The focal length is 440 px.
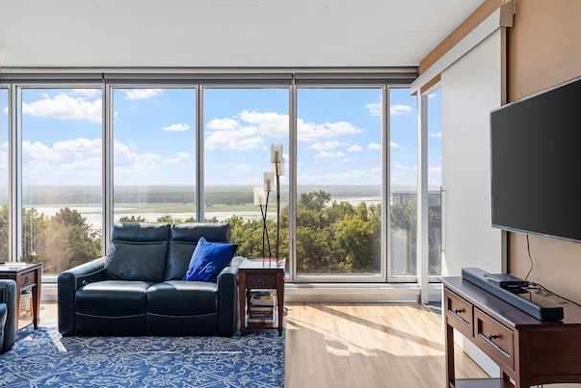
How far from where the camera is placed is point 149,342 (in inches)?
145

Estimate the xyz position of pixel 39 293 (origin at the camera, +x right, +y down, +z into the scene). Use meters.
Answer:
(-2.33, 0.92, 4.09)

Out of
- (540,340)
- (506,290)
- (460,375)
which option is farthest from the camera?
(460,375)

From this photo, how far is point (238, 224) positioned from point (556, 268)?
3580 millimetres

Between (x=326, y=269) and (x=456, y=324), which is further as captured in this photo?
(x=326, y=269)

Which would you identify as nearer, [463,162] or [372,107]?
[463,162]

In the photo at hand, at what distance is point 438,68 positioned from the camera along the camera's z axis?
13.6 ft

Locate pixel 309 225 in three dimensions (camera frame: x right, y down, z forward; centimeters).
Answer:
(23, 38, 532)

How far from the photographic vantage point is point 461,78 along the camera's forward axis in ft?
12.1

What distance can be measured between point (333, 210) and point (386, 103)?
143 centimetres

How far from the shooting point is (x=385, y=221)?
5282mm

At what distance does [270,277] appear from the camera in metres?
3.97

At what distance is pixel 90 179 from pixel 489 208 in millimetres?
4450

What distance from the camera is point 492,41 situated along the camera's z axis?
310 centimetres

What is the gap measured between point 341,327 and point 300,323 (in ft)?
1.34

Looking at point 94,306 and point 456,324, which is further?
point 94,306

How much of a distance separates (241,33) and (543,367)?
137 inches

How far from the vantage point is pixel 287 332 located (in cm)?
402

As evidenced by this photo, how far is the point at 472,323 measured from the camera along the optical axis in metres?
2.32

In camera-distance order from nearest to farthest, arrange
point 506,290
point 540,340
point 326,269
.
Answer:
1. point 540,340
2. point 506,290
3. point 326,269

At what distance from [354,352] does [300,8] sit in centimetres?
280

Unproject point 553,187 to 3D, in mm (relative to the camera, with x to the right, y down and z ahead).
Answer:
(1327, -34, 2219)

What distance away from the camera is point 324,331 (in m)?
4.07
